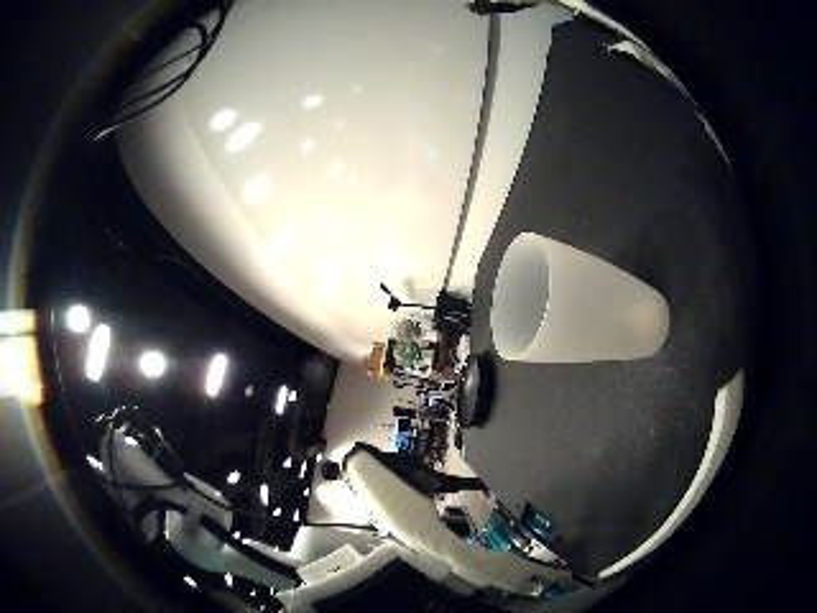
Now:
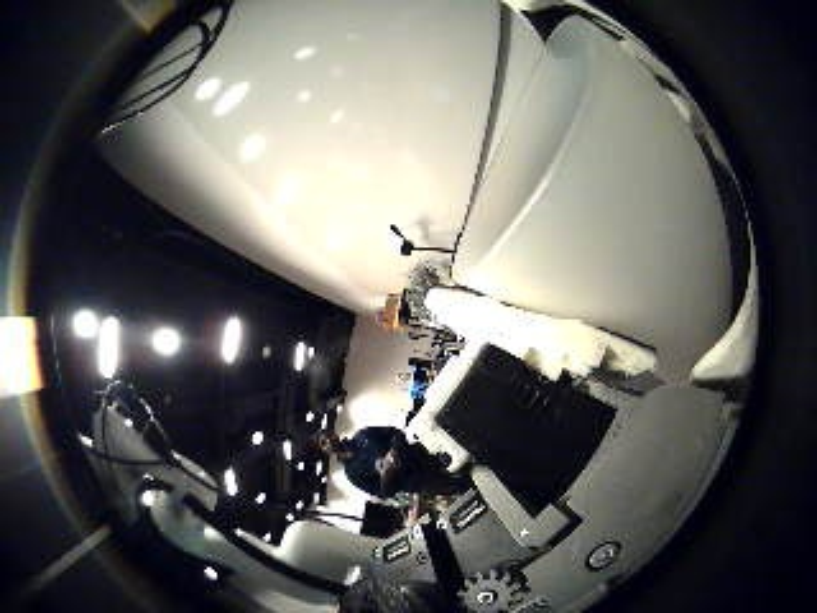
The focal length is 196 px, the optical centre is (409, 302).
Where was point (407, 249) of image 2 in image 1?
[394, 305]
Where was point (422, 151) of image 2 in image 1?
[409, 225]
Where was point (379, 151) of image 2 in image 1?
[373, 223]
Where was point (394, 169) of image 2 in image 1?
[385, 238]
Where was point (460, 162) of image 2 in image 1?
[441, 235]
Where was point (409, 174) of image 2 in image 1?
[398, 243]
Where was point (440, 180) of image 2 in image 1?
[423, 248]
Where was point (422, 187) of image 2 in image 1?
[408, 253]
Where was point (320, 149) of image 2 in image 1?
[323, 214]
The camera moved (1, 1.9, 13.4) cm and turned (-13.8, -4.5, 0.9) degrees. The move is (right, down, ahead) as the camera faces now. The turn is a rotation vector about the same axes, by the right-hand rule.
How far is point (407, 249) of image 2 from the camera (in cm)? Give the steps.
Match in image 1: (394, 305)
Lens distortion: small
Corrected for the turn = (394, 305) rotated by (13.8, 4.5, -0.9) degrees = (409, 257)
Disparity in y = 257 - 249 = 8 px, too small to triangulate
Depth ~ 118.6 cm
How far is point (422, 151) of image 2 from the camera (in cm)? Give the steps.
Match in image 1: (409, 225)
Lens distortion: too large to triangulate
Depth ~ 64.0 cm
